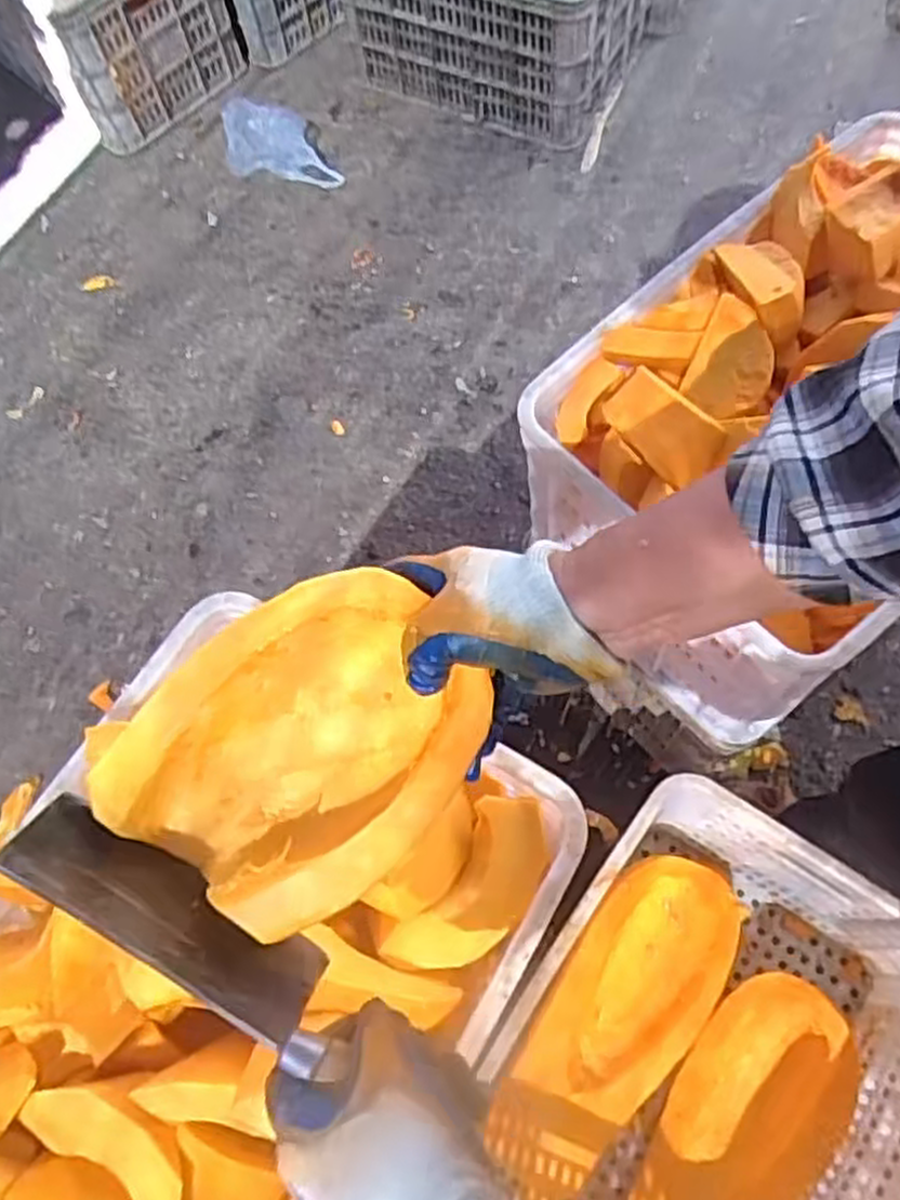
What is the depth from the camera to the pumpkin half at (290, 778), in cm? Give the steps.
Edge pixels: (127, 836), (427, 595)
Physical size across the line of sight ≈ 21.0 cm
Size in pixels = sqrt((427 - 127)^2 + (836 - 595)^2) = 385 px
Focal length ≈ 850 px
Distance from the camera = focal length * physical size / size in pixels = 850 * 21.0 / 385 = 46.4 cm
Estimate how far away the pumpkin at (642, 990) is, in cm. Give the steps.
Edge pixels: (708, 866), (570, 1103)
Physical size across the line of sight ≈ 33.0 cm
Size in pixels = sqrt((708 - 570)^2 + (1103 - 866)^2) = 274 px
Distance from the camera = focal length * physical size / size in pixels = 850 * 33.0 / 274 = 102.4 cm
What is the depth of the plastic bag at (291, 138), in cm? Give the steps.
Edge pixels: (226, 159), (344, 176)
Physical size across the line of sight ≈ 23.3 cm
Size in pixels = sqrt((344 - 226)^2 + (176 - 159)^2) = 119 px
Distance from the camera = focal length * physical size / size in pixels = 850 * 23.3 / 119 = 166.4 cm
